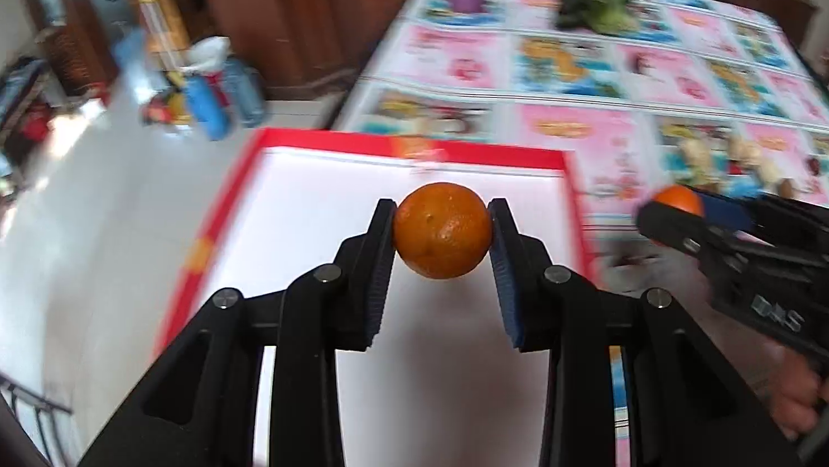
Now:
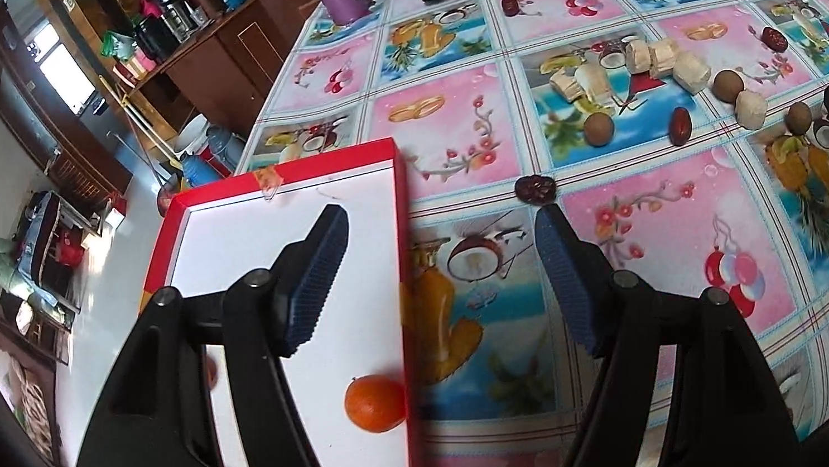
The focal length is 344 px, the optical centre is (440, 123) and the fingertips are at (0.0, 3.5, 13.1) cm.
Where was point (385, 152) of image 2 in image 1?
[555, 162]
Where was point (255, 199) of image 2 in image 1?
[387, 166]
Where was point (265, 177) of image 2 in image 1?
[415, 148]
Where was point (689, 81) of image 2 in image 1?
[766, 179]
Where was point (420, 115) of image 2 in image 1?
[564, 135]
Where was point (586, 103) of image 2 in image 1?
[700, 171]
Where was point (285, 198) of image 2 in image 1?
[422, 174]
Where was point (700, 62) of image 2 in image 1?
[774, 168]
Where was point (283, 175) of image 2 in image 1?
[438, 151]
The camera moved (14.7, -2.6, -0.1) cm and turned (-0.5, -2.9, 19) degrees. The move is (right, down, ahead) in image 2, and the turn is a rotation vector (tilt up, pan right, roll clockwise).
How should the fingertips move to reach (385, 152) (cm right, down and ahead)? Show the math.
Same point in image 1: (555, 162)
Lens distortion: small
With the camera's turn undone = (555, 162) rotated by (0.5, 2.9, -19) degrees = (580, 117)
Disparity in x = 580 − 385 = 195 px
Pixels from centre = 580 − 440 = 140 px
Depth = (focal length × move right − pixels from centre × move ahead) ÷ disparity = (344 × 14.7 − 140 × (-0.1)) ÷ 195 = (5056.8 − (-14)) ÷ 195 = 5070.8 ÷ 195 = 26.0 cm
Right of the camera = (x − centre x) × depth ÷ focal length = (385 − 440) × 26.0 ÷ 344 = -4.2 cm
Down from the camera = (y − centre y) × depth ÷ focal length = (152 − 123) × 26.0 ÷ 344 = 2.2 cm
From the fingertips = (right, down, depth) − fingertips = (-4.2, 2.2, 26.0) − (0.0, 3.5, 13.1) = (-4.2, -1.3, 12.9) cm
Would the fingertips close on that exact spot? no
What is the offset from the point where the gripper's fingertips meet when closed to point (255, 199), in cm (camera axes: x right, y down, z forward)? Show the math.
Same point in image 1: (387, 166)
Lens distortion: too large to triangulate
Depth by eye ≈ 27.8 cm
Right of the camera ≈ -17.0 cm
Down from the camera ≈ 7.0 cm
From the fingertips = (right, down, depth) − fingertips = (-17.0, 7.0, 27.8) − (0.0, 3.5, 13.1) = (-17.0, 3.5, 14.7) cm
Would the fingertips close on that exact spot? no
